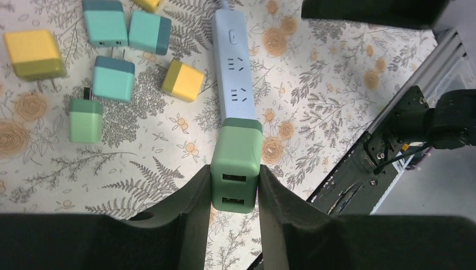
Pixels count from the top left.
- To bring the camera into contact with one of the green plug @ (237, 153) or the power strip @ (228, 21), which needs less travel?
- The green plug
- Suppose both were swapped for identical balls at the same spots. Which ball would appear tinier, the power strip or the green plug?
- The power strip
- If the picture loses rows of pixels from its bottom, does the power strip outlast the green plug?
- Yes
